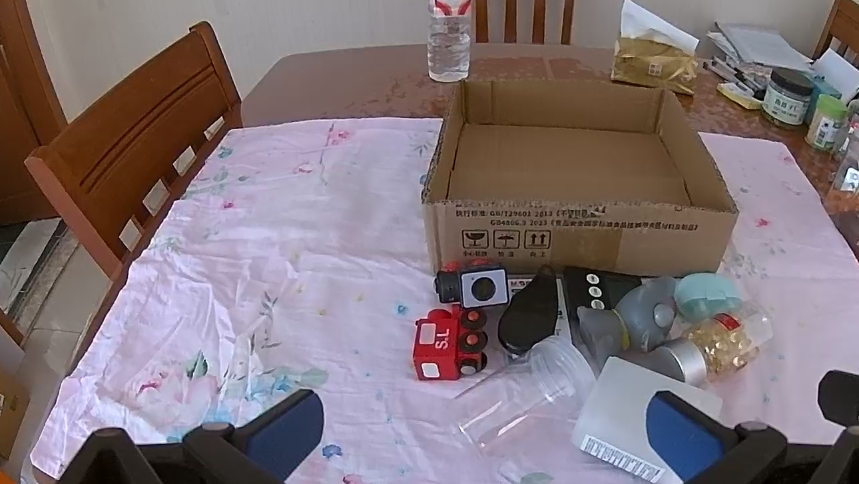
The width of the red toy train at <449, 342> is 0.050 m.
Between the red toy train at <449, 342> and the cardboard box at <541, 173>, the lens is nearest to the red toy train.
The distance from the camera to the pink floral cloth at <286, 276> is 0.414 m.
